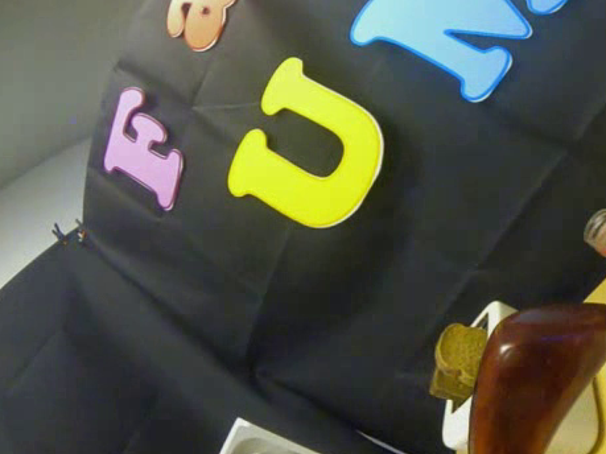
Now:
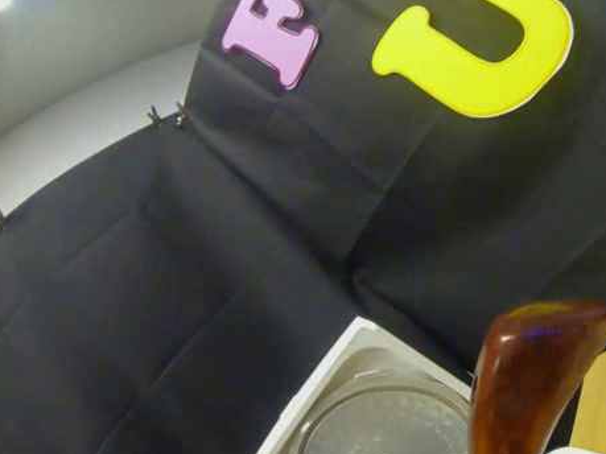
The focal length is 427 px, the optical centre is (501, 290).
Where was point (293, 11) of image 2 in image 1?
[158, 134]
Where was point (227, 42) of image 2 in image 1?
[109, 165]
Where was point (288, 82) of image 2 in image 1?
[165, 204]
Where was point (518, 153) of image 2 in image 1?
[360, 251]
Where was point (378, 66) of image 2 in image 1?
[234, 189]
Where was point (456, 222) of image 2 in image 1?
[323, 315]
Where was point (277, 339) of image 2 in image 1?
[202, 432]
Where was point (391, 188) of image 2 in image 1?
[265, 291]
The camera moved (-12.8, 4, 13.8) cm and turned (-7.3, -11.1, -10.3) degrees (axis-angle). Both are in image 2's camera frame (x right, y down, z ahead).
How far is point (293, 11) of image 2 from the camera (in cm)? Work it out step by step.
Same point in image 1: (158, 134)
Lens distortion: too large to triangulate
Depth by eye: about 63.6 cm
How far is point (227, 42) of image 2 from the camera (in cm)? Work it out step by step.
Same point in image 1: (109, 165)
Lens distortion: too large to triangulate
Depth by eye: about 72.1 cm
